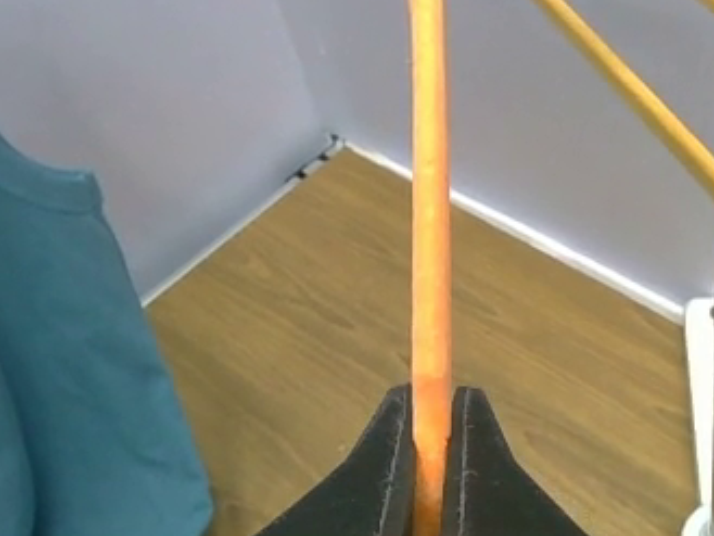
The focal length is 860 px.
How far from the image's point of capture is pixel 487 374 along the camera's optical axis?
626mm

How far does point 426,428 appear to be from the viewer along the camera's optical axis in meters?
0.119

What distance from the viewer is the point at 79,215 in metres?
0.502

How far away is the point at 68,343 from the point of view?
52.5 cm

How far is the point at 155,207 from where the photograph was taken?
0.797m

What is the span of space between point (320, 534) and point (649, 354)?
1.831ft

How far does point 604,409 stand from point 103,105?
46.4 cm

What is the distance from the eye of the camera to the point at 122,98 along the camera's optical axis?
0.734 meters

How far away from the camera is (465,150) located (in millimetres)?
715

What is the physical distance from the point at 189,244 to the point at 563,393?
1.263 feet

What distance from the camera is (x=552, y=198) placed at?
66.5 cm

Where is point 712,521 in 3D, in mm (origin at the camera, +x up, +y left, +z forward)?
(-140, -195, 442)

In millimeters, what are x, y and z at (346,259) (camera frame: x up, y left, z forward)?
(7, 8, 746)

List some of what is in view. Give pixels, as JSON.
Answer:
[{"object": "hanger", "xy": [422, 96]}]

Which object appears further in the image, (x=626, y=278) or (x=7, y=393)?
(x=626, y=278)

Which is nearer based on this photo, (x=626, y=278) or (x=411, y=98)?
(x=626, y=278)

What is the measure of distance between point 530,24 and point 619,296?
21.7 centimetres

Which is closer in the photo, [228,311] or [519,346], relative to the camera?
[519,346]
